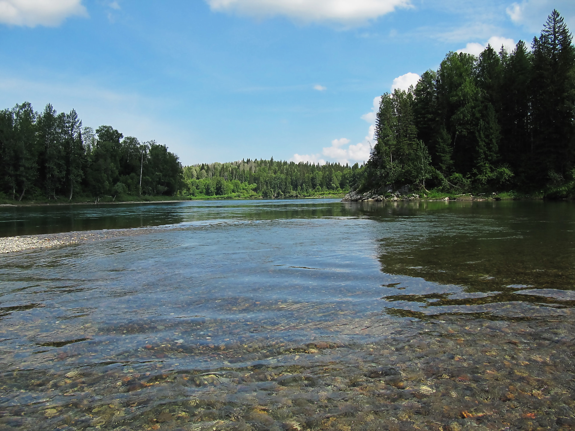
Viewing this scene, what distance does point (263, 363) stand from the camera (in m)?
5.59

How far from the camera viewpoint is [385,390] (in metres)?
4.68

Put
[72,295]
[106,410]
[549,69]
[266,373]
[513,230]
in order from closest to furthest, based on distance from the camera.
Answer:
[106,410] < [266,373] < [72,295] < [513,230] < [549,69]

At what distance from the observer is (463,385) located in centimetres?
475

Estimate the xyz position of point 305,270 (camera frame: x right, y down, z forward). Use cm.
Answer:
(67, 204, 1274)

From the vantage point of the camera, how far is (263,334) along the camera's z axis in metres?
6.83

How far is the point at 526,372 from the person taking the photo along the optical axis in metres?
5.04

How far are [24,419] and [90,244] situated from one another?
1848cm

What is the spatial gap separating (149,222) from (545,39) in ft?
264

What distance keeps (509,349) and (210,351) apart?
5.10 meters

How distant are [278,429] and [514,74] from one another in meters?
94.3

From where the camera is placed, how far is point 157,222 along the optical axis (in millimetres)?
36031

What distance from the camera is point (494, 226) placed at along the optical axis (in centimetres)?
2359

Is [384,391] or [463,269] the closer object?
[384,391]

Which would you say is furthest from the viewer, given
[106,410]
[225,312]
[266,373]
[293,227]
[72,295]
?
[293,227]

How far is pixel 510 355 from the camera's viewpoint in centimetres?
554

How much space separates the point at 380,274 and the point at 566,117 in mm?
73790

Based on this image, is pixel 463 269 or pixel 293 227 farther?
pixel 293 227

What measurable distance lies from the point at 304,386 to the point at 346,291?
517 cm

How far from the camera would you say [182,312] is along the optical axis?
27.1 ft

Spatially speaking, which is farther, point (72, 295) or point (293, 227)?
point (293, 227)

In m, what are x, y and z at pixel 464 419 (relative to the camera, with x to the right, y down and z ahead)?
(2.10, 2.41, 4.06)

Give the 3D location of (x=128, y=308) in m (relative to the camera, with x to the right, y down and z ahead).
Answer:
(-4.01, 2.35, 8.64)
